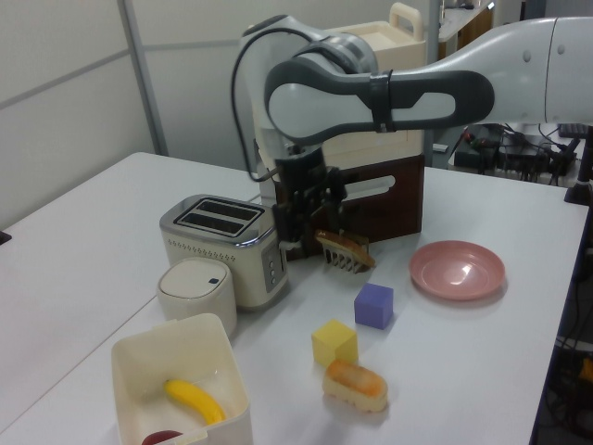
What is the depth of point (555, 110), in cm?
58.9
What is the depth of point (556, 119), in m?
0.603
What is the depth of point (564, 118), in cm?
59.7
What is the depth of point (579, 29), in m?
0.564
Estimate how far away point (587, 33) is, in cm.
55.8
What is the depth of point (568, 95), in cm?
57.1
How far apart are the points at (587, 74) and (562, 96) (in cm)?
3.0
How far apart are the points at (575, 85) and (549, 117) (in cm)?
4.7
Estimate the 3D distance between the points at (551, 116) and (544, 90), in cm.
3.5
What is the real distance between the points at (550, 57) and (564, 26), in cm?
3.7
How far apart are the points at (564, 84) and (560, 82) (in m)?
0.005
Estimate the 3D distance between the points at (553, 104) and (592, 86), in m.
0.039
